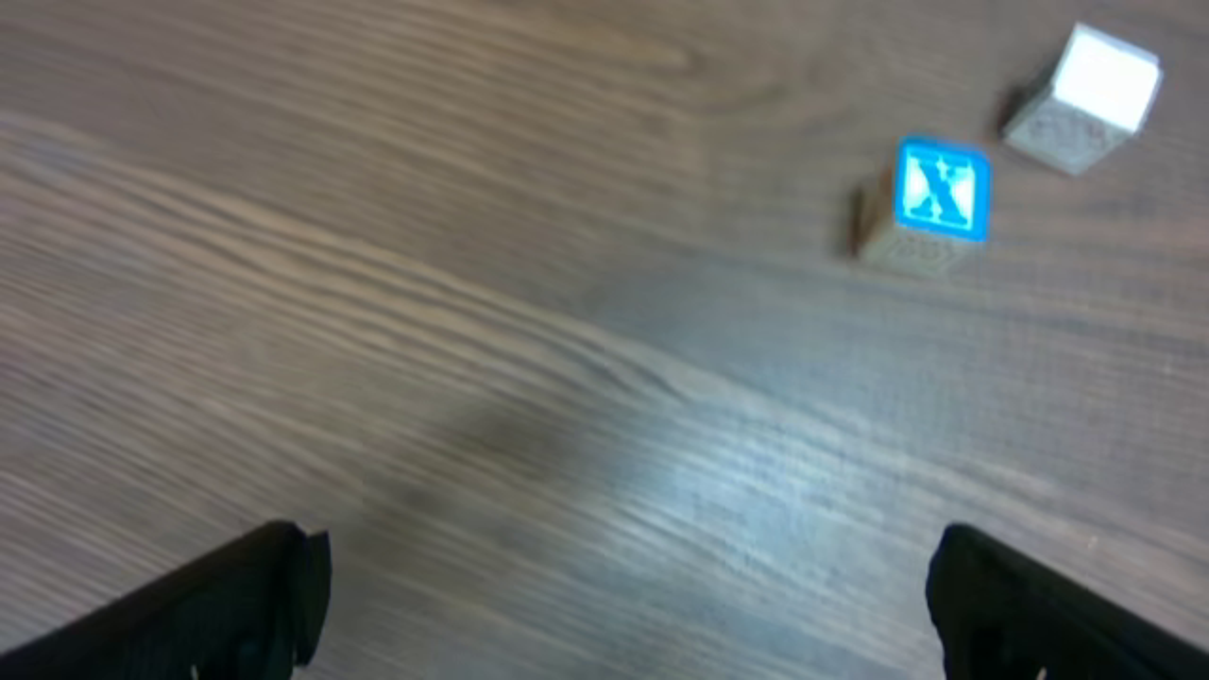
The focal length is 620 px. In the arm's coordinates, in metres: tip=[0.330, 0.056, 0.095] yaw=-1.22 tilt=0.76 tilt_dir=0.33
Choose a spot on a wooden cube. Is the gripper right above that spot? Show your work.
Wooden cube: at (926, 204)
Where the gripper would land: (595, 545)
Gap right in the image ≈ 0.105 m
Gap up in the image ≈ 0.106 m
Image right, in the arm's axes = (cos(yaw), sin(yaw)) = (cos(-1.22), sin(-1.22)) = (0.344, -0.939)
Image up, in the arm's axes = (-sin(yaw), cos(yaw)) = (0.939, 0.344)
Move = gap right × image right + gap up × image up = 0.105 × (0.344, -0.939) + 0.106 × (0.939, 0.344) = (0.136, -0.062) m
New position = tip + move = (0.330, 0.056) + (0.136, -0.062) = (0.466, -0.006) m
Length of the move = √(0.136² + (-0.062)²) = 0.149 m
Lined up (within 0.02 m)? 0.149 ≥ 0.02, so no
